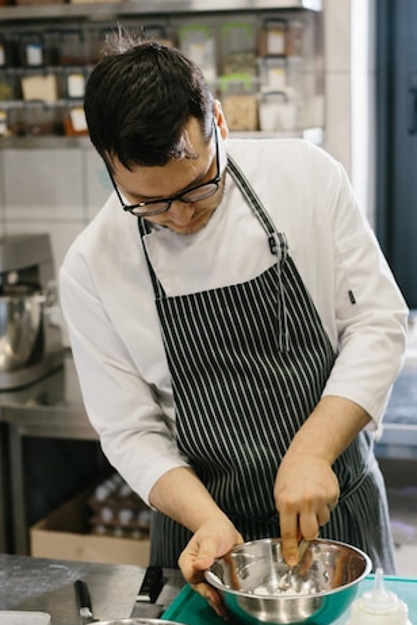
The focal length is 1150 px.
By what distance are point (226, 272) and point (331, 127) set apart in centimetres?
143

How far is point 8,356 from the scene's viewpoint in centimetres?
327

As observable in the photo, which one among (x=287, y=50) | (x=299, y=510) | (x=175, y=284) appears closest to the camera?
(x=299, y=510)

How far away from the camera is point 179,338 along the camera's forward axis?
75.2 inches

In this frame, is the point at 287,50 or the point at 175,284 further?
the point at 287,50

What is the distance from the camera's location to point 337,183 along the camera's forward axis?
6.46 ft

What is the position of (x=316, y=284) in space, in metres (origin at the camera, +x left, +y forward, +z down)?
(-0.18, 1.95, -0.05)

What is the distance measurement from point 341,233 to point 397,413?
1006mm

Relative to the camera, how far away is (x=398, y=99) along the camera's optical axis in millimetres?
3650

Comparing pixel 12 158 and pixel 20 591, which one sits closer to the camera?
pixel 20 591

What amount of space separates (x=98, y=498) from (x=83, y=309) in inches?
59.5

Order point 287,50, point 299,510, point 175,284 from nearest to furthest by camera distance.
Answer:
1. point 299,510
2. point 175,284
3. point 287,50

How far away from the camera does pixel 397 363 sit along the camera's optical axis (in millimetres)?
1897

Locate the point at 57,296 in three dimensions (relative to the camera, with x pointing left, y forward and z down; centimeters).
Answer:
(48, 364, -5)

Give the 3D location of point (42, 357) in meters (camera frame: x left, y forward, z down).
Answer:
(0.49, 3.41, 0.13)

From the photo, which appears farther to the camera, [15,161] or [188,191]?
[15,161]

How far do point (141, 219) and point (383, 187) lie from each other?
191 centimetres

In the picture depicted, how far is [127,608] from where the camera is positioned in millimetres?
1718

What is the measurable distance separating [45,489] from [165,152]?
1.84 m

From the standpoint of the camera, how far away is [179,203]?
1.71m

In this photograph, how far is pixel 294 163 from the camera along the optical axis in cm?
198

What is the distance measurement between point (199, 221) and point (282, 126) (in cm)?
130

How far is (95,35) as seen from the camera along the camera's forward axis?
340 cm
